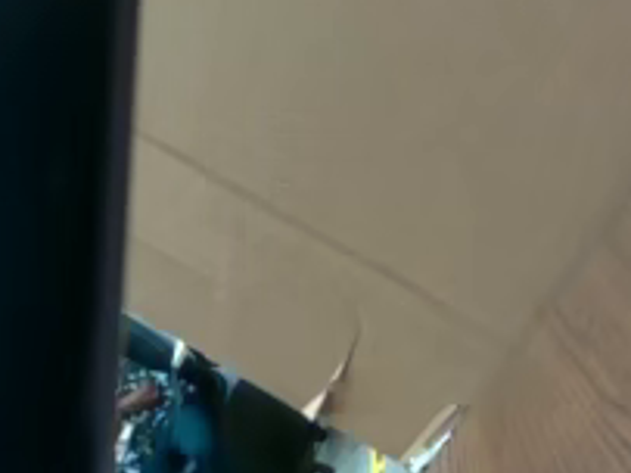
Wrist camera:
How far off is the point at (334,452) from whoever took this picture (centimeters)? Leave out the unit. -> 366.0
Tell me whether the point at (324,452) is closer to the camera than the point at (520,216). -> No.
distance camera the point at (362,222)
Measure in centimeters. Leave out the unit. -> 87.2
